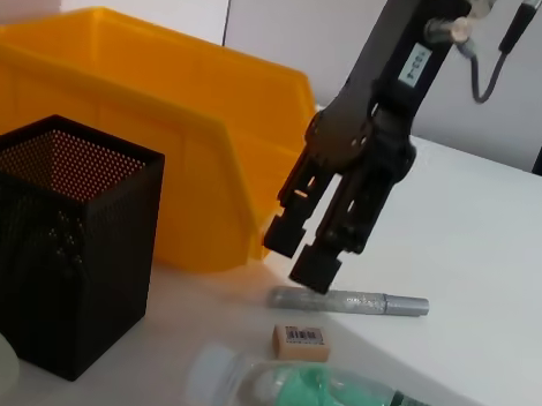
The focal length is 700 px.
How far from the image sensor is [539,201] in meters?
0.720

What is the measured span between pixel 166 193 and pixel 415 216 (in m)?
0.267

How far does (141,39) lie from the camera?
1.854 ft

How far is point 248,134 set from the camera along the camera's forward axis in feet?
1.829

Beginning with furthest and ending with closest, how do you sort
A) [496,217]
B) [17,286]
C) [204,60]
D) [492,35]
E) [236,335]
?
[492,35], [496,217], [204,60], [236,335], [17,286]

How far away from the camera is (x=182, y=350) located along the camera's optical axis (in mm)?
412

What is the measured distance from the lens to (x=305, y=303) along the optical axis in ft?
1.529

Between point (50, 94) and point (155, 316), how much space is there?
0.156 meters

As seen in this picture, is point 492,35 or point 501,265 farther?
point 492,35

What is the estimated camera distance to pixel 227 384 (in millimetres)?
394

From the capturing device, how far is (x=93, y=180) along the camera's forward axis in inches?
15.99

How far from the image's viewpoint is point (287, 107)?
0.538 metres

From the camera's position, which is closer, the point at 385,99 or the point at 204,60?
the point at 385,99

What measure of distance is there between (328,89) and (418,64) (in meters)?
0.509

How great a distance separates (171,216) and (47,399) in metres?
0.147

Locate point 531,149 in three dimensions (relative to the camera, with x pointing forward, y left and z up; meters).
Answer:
(0.821, -0.304, 0.063)

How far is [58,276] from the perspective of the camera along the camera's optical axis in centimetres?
34.6

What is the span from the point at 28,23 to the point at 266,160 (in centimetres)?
19.6

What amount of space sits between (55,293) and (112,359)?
0.063m

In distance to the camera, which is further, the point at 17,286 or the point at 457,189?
the point at 457,189

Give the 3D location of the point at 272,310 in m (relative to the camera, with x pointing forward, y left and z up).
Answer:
(0.463, -0.001, -0.072)

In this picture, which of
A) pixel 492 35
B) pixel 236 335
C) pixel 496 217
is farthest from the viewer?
pixel 492 35

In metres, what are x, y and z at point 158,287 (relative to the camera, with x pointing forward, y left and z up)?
(0.463, 0.074, -0.056)
